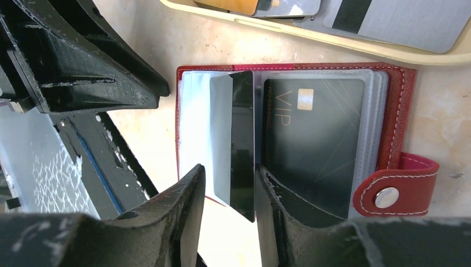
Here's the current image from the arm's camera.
Which way should the camera pan to push the grey card located at column 421, row 24 out of the frame as quickly as possible: right or left?
(A) left
(B) right
(A) left
If this photo were cut into a left photo and a right photo, which one, left or right, would the card holder located at column 404, row 174 mostly fit into?
(A) left
(B) right
(B) right
If the photo were mistakenly rotated 180 degrees and then flipped left-to-right, which side of centre would the grey card located at column 421, row 24 be on, right or left?
(A) right
(B) left
(A) right
